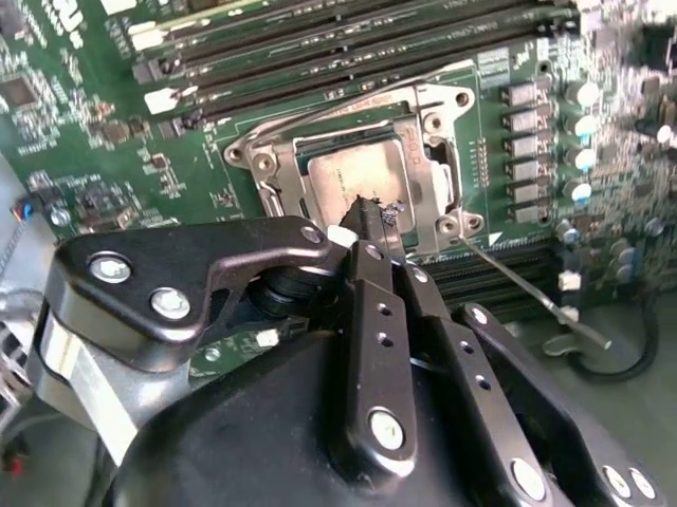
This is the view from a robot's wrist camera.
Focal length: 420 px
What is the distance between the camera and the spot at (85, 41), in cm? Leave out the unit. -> 15.4
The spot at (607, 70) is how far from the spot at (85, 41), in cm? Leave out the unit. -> 19.8
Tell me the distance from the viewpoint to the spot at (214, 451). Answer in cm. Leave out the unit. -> 5.5
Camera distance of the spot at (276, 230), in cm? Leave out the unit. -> 10.6
